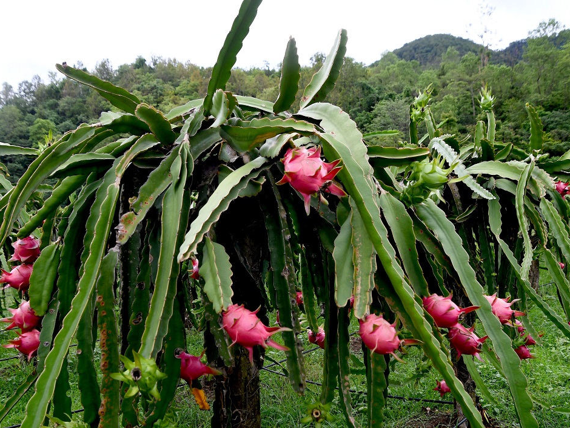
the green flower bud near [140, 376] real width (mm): 84
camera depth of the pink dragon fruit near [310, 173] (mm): 914
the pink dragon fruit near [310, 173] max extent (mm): 139
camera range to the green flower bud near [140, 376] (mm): 787
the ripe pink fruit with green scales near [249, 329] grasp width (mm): 73
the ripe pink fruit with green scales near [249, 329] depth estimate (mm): 875
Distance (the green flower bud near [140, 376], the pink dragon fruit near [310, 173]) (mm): 462
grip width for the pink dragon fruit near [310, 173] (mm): 93
